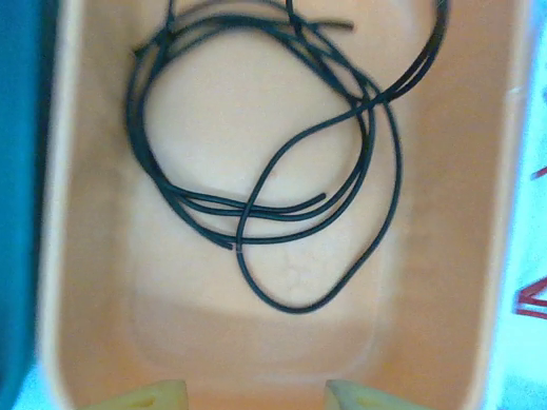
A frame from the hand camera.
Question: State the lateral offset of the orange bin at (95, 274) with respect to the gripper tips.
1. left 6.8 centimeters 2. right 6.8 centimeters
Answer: 1

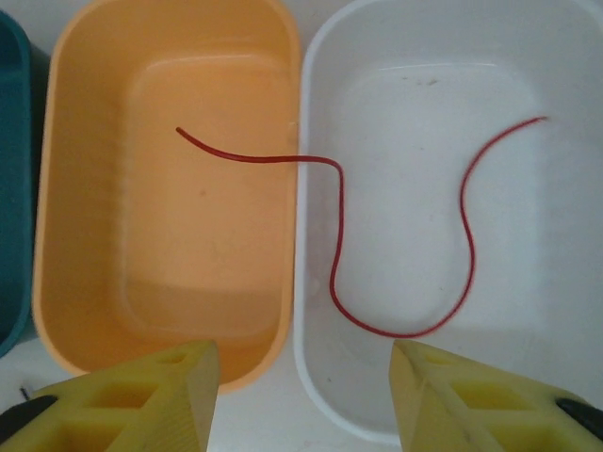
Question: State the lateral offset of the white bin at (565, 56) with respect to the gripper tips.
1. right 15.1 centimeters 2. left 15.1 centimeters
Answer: 1

